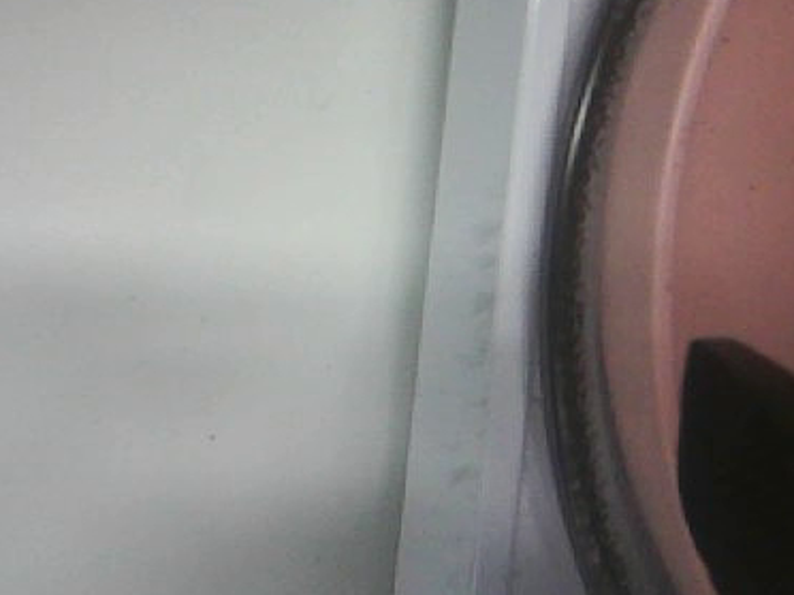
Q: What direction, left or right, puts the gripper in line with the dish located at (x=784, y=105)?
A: right
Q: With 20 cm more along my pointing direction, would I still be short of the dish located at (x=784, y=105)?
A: no
